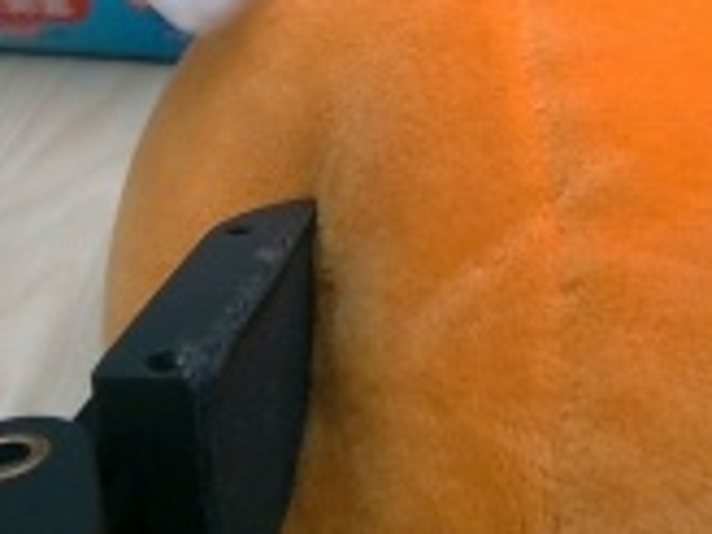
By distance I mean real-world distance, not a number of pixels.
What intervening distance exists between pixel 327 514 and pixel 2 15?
22.7cm

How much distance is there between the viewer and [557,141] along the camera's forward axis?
79 mm

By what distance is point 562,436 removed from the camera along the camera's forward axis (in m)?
0.07

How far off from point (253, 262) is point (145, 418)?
0.060 feet

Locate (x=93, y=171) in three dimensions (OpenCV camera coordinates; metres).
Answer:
(-0.066, -0.025, 0.253)

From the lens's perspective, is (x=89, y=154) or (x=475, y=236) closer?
(x=475, y=236)

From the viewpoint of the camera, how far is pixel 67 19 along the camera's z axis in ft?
0.87

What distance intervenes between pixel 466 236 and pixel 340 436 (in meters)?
0.02

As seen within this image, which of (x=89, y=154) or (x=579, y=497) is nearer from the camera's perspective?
(x=579, y=497)

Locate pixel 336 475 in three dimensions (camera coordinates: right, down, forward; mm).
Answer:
(-1, 18, 84)

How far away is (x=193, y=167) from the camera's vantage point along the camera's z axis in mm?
106

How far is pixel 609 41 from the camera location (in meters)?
0.08

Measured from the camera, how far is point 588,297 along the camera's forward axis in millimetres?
75

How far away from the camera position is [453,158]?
0.08 metres

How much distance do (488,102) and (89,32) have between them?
0.21 m

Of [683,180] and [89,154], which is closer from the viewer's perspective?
[683,180]

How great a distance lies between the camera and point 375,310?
0.08 m

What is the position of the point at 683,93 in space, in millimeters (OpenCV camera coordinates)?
(29, -15, 80)

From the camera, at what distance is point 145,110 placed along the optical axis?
0.869 ft

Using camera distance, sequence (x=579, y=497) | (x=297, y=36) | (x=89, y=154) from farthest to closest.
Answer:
(x=89, y=154)
(x=297, y=36)
(x=579, y=497)

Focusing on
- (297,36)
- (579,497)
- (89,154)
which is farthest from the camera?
(89,154)

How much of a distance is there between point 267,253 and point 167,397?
0.77 inches

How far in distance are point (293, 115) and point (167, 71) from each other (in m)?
0.19
